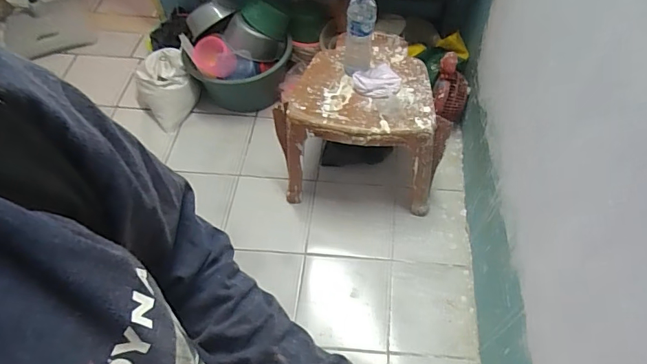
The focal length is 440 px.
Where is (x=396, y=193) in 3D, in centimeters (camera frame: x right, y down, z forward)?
(28.0, 3.9, 165.4)

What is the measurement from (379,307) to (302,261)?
0.324 m

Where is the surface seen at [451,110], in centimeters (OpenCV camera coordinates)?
(52.9, -29.5, 176.2)

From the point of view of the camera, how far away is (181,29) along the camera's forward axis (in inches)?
77.11

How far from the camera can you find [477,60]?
1.745 m

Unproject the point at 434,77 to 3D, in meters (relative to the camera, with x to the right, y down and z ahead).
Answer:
(0.463, -0.432, 1.770)

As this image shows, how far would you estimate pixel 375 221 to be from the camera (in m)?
1.666

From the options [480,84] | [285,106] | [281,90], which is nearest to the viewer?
[285,106]

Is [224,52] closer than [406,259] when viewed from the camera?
No

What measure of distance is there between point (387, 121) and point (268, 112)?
2.568ft

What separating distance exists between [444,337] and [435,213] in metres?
0.456

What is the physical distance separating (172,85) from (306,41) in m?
0.592

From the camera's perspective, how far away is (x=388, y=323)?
4.815ft

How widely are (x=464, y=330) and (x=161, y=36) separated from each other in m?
1.745

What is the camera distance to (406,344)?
142.6cm

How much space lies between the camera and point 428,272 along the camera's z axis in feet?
5.040

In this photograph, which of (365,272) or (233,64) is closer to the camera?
(365,272)

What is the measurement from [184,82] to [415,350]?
1377 mm

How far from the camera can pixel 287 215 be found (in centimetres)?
172.6

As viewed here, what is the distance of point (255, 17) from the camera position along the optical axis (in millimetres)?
1844

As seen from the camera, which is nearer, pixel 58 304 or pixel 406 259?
pixel 58 304

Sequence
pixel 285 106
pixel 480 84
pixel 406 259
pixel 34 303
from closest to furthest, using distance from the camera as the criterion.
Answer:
pixel 34 303, pixel 285 106, pixel 406 259, pixel 480 84

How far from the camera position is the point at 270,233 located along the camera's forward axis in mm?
1687
